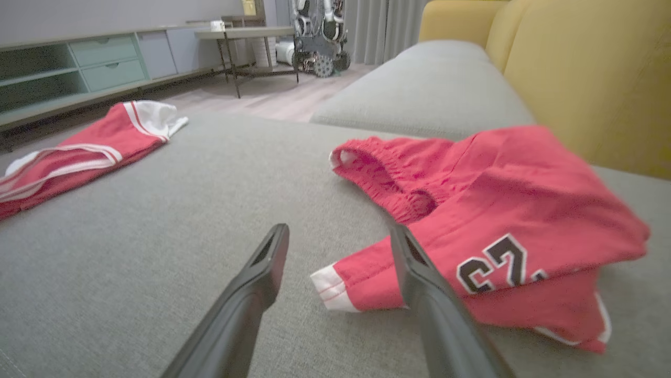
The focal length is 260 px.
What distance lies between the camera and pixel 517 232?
13.4cm

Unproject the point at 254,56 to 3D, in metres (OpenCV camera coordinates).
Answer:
(-1.009, -1.898, 3.152)

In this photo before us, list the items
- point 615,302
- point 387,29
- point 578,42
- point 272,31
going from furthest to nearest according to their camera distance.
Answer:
point 387,29 → point 272,31 → point 578,42 → point 615,302

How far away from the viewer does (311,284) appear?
0.187 meters

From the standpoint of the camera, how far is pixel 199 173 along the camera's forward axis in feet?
1.020

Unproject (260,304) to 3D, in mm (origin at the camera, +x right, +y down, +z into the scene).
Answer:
(-24, 30, 83)

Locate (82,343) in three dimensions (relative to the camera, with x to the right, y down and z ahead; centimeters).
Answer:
(-17.7, 9.3, 17.1)

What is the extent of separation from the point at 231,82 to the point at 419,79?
7.578 feet

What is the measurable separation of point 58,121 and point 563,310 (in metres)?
2.667

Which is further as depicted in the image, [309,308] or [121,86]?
[121,86]

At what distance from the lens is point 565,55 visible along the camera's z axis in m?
0.588

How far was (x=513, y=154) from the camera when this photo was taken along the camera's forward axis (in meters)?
0.164

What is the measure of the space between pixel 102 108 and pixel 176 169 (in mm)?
2324

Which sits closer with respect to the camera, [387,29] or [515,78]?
[515,78]

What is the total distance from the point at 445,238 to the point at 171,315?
19.1 cm

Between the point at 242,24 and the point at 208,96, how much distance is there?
1040 millimetres

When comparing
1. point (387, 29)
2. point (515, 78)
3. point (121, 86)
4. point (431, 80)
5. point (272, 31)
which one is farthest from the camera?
point (387, 29)

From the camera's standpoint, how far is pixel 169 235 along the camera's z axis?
0.232m

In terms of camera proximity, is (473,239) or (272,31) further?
(272,31)

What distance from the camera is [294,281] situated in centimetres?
19.0

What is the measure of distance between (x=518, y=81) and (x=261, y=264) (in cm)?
121.4

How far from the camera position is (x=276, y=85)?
2408 mm

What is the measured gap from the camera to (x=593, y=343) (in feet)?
0.434
